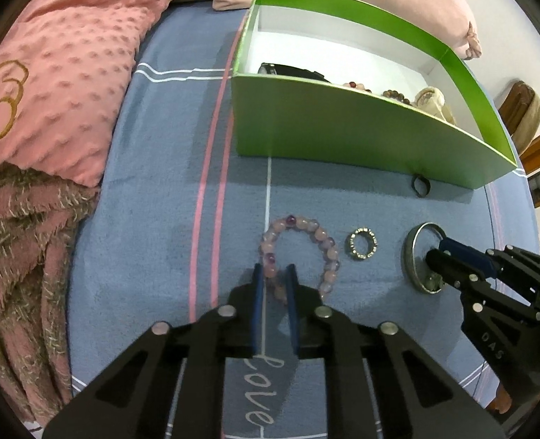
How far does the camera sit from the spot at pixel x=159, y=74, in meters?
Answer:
0.164
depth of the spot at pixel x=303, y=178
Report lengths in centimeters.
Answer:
15.0
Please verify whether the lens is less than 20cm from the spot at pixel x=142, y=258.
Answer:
yes
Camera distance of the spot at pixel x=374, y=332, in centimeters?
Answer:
6.5
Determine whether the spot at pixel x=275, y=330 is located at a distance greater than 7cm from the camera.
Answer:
yes
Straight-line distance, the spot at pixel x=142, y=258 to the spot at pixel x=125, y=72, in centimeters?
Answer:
17.1
